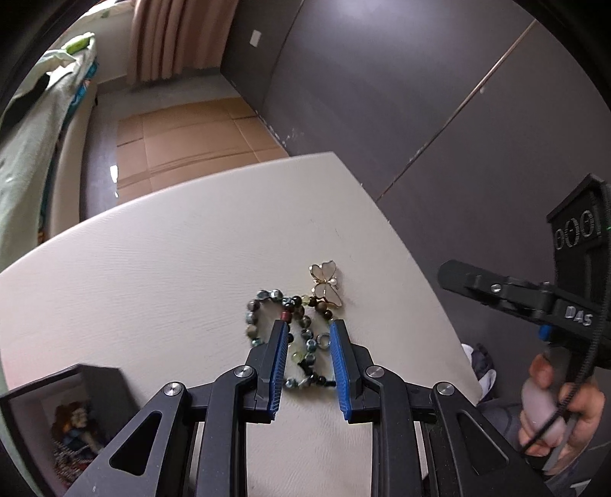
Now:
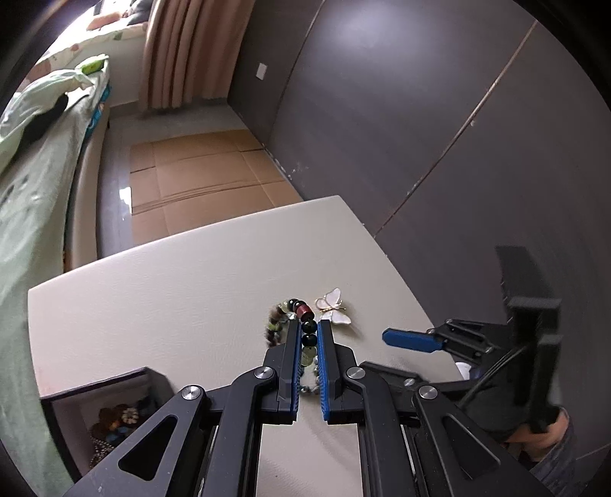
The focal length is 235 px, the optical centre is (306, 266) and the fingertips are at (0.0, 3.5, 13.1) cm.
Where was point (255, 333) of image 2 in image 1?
[233, 313]
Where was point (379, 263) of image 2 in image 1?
[381, 229]
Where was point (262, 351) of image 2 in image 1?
[240, 336]
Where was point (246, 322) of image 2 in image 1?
[223, 300]
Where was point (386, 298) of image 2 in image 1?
[388, 270]
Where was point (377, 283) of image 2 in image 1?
[378, 251]
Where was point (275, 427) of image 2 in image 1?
[257, 426]
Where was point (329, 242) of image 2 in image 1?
[323, 203]
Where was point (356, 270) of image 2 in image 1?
[354, 236]
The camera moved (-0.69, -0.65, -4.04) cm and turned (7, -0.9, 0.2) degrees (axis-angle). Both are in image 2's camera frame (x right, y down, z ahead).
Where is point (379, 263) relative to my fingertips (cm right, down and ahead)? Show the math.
Match in image 1: (381, 229)
Lens distortion: small
Without the rotation = (381, 229) rotated by (-7, 0.9, -0.2) degrees = (384, 258)
Disparity in x = 384 - 379 = 5 px, too small to triangulate
Estimated depth ~ 28.9 cm
Right of the camera ~ 9.2 cm
Down from the camera ~ -0.3 cm
From the fingertips = (right, down, depth) - fingertips = (9.2, -0.3, 28.9) - (0.0, 3.5, 13.1) = (9.2, -3.8, 15.8) cm
Would the fingertips close on that exact spot? no
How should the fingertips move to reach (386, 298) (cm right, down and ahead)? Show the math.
Match in image 1: (388, 270)
Lens distortion: small
Without the rotation = (388, 270) rotated by (-7, 0.9, -0.2) degrees = (393, 299)
Disparity in x = 393 - 386 = 7 px, too small to triangulate
Estimated depth ~ 26.5 cm
Right of the camera ~ 9.4 cm
Down from the camera ~ 3.8 cm
From the fingertips = (right, down, depth) - fingertips = (9.4, 3.8, 26.5) - (0.0, 3.5, 13.1) = (9.4, 0.3, 13.4) cm
Would the fingertips close on that exact spot? no
